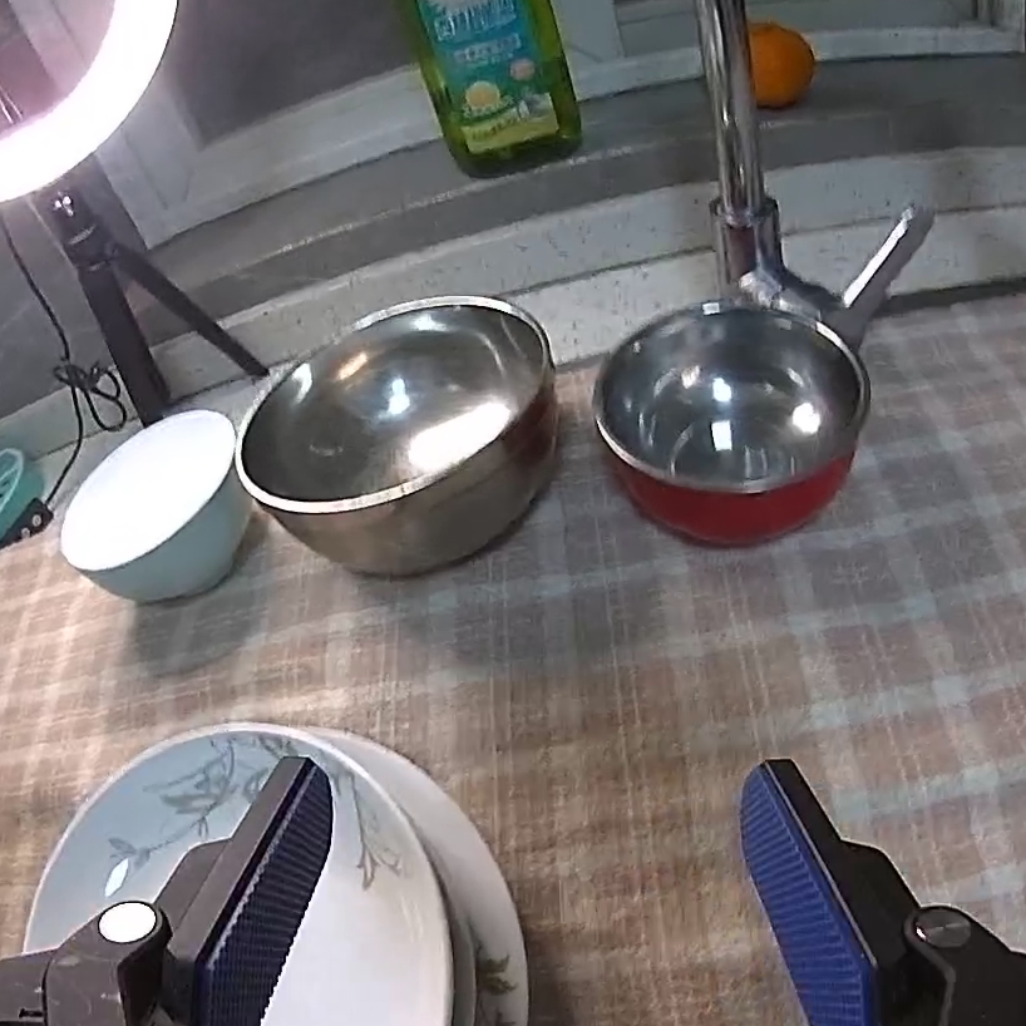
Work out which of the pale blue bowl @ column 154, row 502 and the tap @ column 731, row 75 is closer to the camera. The tap
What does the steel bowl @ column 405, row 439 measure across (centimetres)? 13.3cm
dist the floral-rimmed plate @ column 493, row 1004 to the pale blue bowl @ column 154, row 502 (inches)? 10.9in
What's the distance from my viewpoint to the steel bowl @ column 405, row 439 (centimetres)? 36.8cm
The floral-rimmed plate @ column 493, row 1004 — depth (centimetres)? 21.2cm
